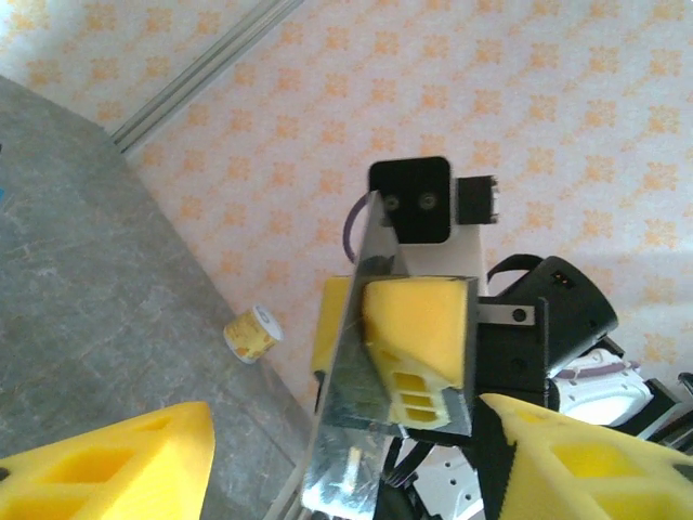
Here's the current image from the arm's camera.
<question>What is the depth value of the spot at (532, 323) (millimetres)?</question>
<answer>approximately 177 mm</answer>
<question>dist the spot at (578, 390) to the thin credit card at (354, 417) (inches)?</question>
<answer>approximately 12.8 in</answer>
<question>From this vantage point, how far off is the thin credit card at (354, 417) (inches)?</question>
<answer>approximately 4.7 in</answer>
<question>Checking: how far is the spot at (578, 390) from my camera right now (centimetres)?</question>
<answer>approximately 36.5 cm</answer>
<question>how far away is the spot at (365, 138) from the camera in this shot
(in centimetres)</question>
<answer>approximately 79.1 cm</answer>
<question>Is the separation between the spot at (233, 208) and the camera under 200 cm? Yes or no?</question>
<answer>yes</answer>
